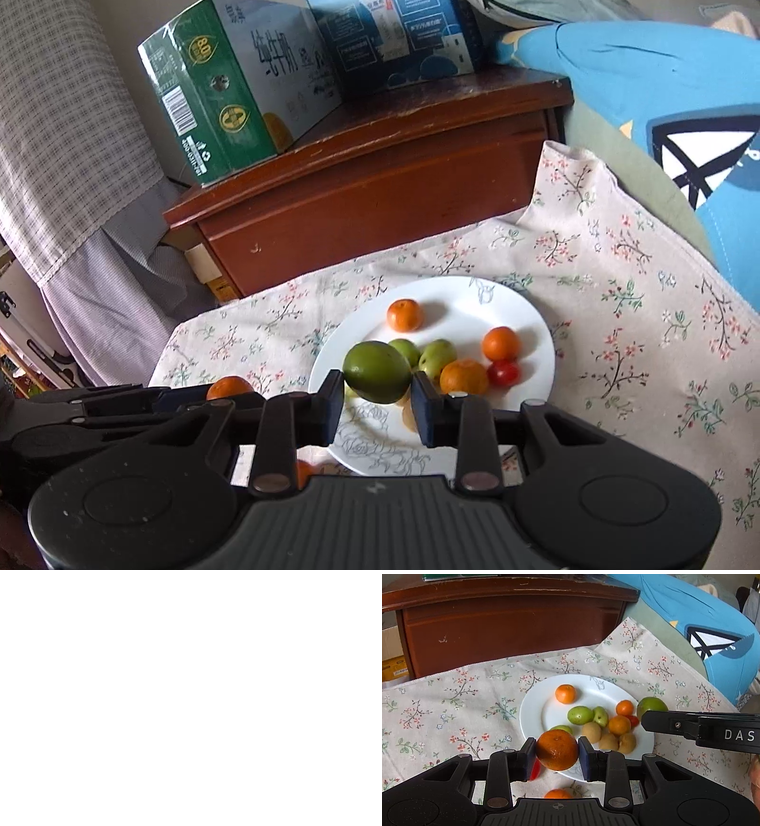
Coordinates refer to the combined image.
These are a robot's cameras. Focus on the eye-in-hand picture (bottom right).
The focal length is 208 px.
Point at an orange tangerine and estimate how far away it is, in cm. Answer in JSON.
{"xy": [558, 749], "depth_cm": 13.8}
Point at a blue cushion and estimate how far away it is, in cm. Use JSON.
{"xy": [711, 630], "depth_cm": 28.5}
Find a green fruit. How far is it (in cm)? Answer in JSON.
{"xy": [651, 706], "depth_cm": 18.0}
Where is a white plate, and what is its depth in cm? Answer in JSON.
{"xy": [532, 711], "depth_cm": 29.5}
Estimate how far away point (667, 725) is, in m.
0.152
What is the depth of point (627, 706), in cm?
31.3
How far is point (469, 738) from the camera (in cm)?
25.2
